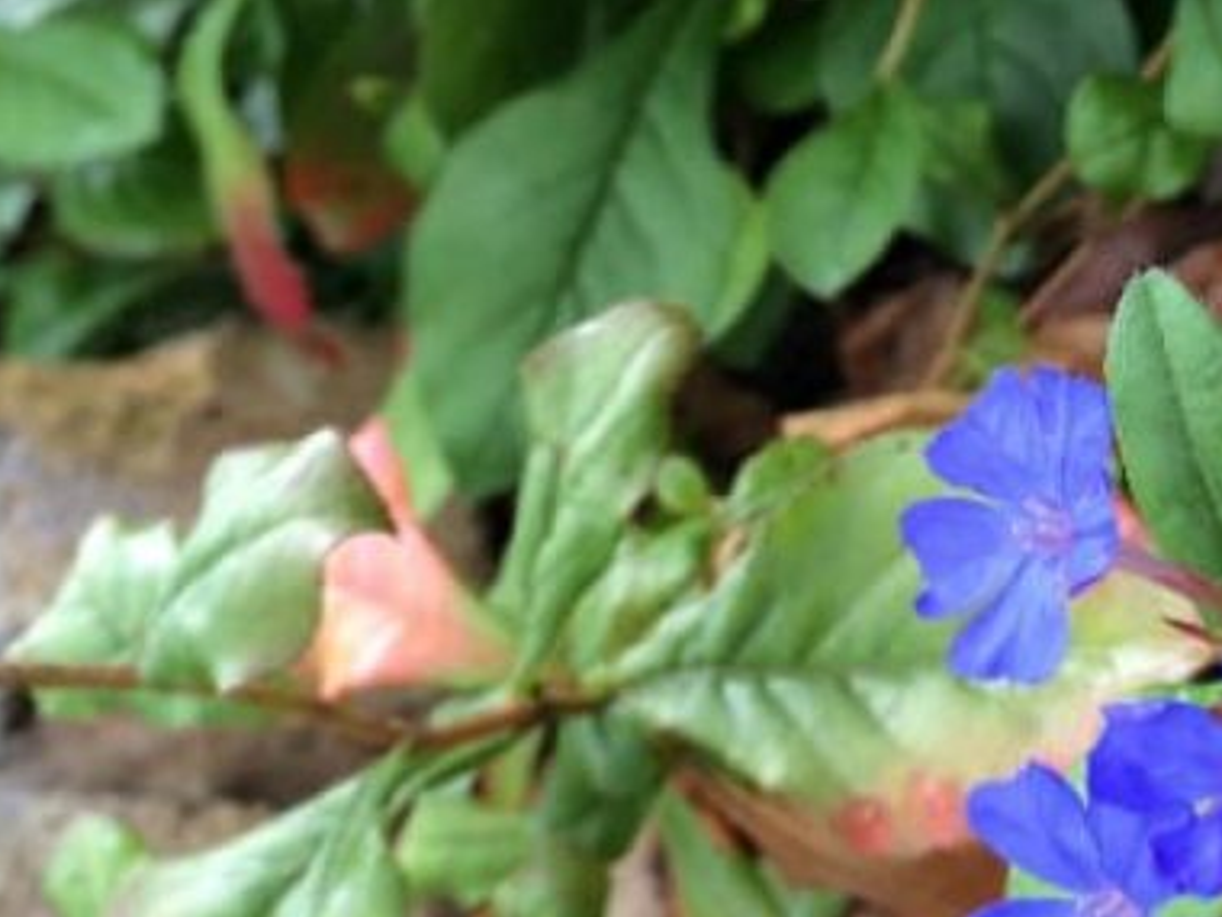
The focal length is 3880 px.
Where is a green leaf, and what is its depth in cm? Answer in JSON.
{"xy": [873, 661], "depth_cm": 30.0}
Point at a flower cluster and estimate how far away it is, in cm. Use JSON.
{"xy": [1152, 863], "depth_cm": 24.0}
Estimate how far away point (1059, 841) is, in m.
0.249
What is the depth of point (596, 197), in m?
0.379
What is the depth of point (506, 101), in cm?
39.5
